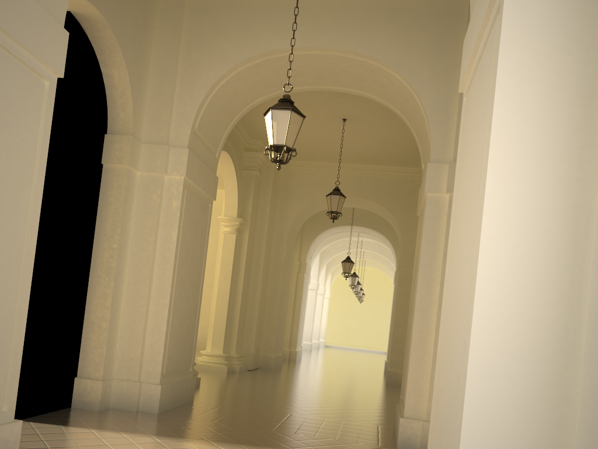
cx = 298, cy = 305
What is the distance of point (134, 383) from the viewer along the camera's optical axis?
298 inches

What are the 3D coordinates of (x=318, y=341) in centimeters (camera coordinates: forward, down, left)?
(3330, 227, -127)

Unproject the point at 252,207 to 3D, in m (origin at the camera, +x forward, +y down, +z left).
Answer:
(14.65, -2.81, 1.33)

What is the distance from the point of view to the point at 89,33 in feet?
22.3

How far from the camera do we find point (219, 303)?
46.5 ft

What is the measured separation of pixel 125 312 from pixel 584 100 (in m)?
6.58

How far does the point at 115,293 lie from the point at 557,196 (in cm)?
630

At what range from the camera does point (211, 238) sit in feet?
69.7

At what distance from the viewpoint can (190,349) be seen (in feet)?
28.8

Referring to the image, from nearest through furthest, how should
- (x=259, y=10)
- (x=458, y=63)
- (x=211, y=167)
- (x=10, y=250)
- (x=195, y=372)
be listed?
1. (x=10, y=250)
2. (x=458, y=63)
3. (x=259, y=10)
4. (x=211, y=167)
5. (x=195, y=372)

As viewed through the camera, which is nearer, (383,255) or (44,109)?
(44,109)

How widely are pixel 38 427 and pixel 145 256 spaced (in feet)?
9.23

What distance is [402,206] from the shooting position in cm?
1566

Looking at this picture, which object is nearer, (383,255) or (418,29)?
(418,29)

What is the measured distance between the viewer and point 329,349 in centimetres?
3444

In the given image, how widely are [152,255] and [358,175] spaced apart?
9.76 metres

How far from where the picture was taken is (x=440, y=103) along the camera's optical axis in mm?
7218

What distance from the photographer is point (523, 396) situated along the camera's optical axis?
262 cm

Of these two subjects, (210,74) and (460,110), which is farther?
(210,74)

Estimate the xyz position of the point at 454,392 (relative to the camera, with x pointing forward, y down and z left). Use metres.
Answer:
(3.02, 0.51, -0.92)

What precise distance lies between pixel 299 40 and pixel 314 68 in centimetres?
64

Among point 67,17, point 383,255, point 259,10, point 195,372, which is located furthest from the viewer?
point 383,255

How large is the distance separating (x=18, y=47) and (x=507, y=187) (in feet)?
13.1
